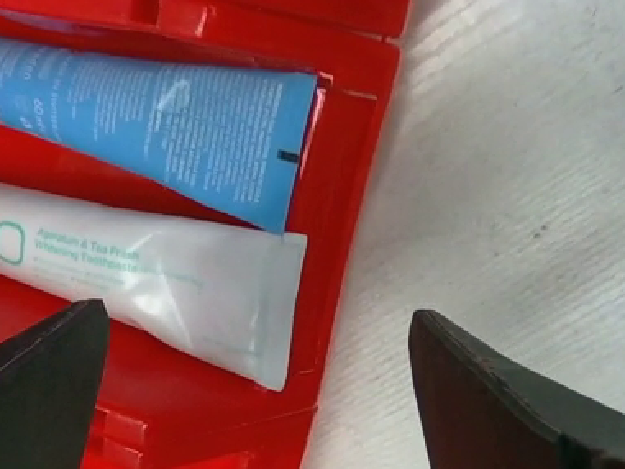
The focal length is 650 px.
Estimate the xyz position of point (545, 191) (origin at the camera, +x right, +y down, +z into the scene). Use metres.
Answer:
(0.076, -0.014, 0.215)

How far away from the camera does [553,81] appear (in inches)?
8.16

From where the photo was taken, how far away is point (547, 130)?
211mm

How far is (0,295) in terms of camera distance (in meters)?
0.222

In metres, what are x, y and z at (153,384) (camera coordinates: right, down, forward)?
(-0.048, 0.046, 0.193)

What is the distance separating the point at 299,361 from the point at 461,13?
0.121 m

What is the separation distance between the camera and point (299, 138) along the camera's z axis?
0.182m

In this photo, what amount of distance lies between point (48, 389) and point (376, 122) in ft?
0.392

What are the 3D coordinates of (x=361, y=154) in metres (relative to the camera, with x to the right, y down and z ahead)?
(0.014, -0.023, 0.192)

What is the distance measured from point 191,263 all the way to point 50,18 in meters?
0.078

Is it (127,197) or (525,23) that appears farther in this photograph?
(127,197)

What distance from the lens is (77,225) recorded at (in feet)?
0.681

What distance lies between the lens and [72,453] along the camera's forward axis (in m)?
0.125

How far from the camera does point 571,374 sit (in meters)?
0.228

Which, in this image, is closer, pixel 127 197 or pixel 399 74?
pixel 399 74

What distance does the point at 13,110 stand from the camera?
0.207 m

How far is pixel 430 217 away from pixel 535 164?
0.038 meters

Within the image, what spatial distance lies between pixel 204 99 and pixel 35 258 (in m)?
0.082

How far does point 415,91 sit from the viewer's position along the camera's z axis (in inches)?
8.54

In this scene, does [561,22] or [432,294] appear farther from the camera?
[432,294]

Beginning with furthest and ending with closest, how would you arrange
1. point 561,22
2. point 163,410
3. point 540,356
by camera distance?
point 540,356 > point 561,22 > point 163,410

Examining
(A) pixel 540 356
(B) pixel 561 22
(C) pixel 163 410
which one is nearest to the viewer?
(C) pixel 163 410

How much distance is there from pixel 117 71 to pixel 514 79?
0.408 ft
